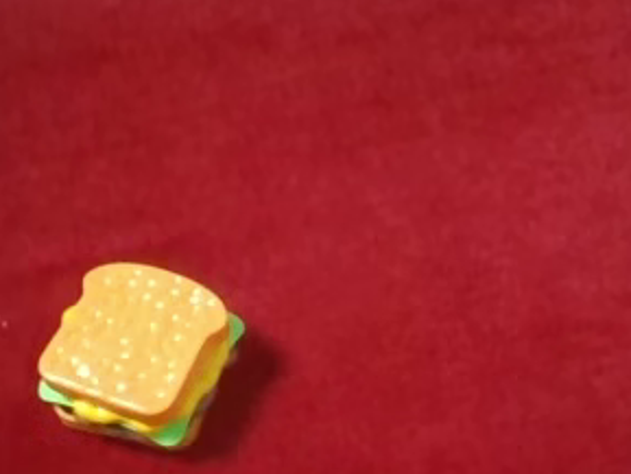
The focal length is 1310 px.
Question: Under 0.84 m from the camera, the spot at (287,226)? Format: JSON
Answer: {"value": true}

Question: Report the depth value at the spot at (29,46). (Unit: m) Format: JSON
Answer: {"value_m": 0.561}

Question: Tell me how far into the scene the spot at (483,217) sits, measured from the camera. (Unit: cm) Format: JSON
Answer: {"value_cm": 49.1}

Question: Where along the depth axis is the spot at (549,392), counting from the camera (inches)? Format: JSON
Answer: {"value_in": 17.5}

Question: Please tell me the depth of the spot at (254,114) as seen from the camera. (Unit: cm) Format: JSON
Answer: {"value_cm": 53.1}

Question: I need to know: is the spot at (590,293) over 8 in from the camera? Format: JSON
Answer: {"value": true}

